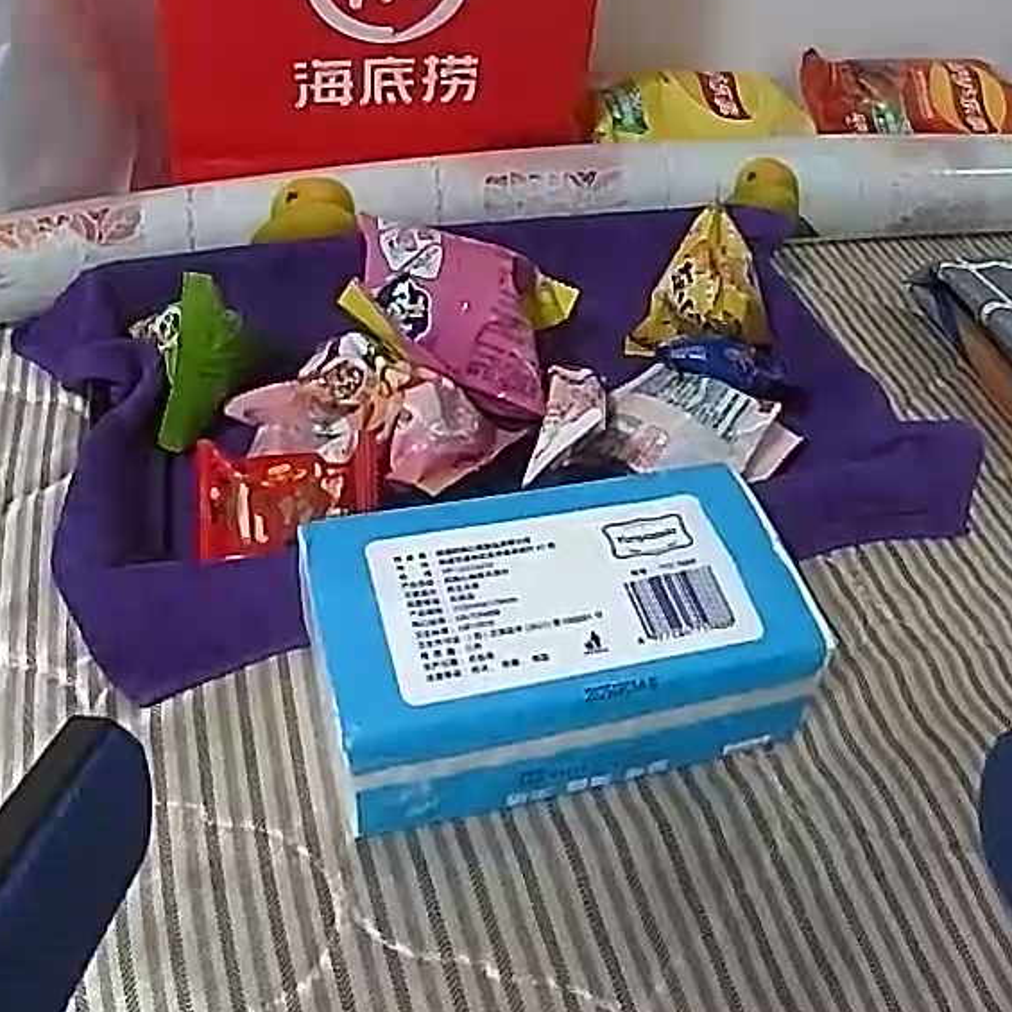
Q1. Taking the blue tissue pack as the fixed target, in which direction, right or left, must the purple cloth at x=160, y=618 travel within the frame?
A1. right

Q2. Can you confirm whether the blue tissue pack is narrower than 5 inches? Reply YES or NO.
A2. YES

